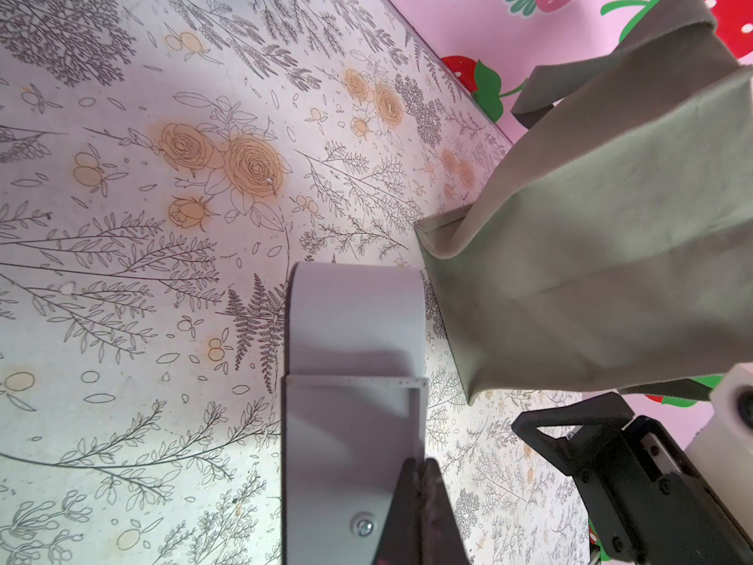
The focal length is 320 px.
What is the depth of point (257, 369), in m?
0.221
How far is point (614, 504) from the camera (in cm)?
20.4
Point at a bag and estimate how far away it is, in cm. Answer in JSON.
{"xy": [610, 274], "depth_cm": 27.9}
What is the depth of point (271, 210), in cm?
24.0
